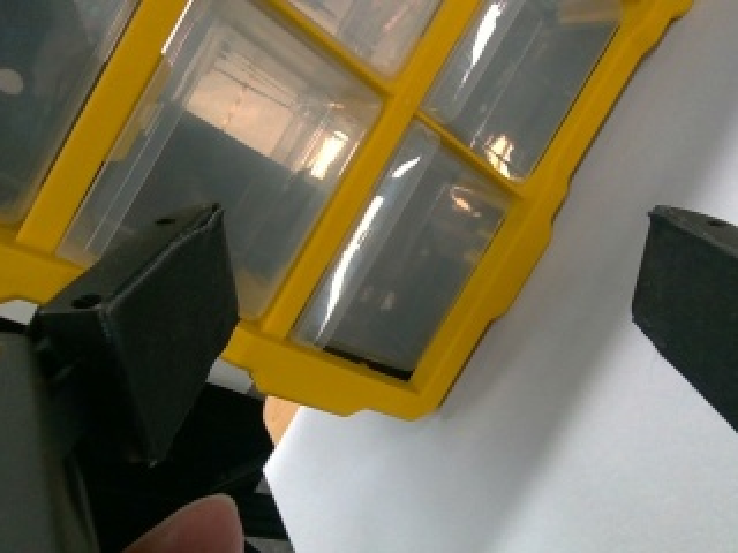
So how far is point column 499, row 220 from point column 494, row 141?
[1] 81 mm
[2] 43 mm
[2]

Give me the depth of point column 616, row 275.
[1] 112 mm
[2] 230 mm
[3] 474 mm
[2]

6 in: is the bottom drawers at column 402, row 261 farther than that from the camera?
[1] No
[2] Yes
[2]

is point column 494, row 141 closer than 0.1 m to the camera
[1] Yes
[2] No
[2]

